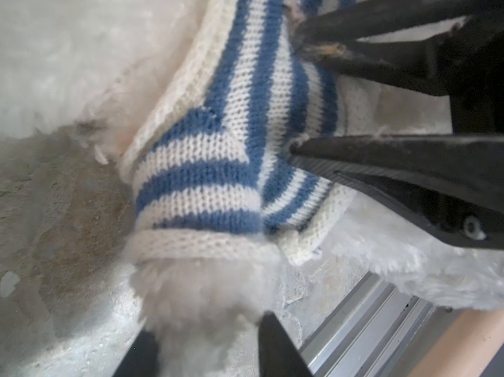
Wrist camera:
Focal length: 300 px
Distance the end effector must still advance to draw even with the blue-and-white striped shirt @ x=242, y=106?

About 0.03 meters.

Lateral offset, tool tip to the blue-and-white striped shirt @ x=242, y=106?

0.01 meters to the right.

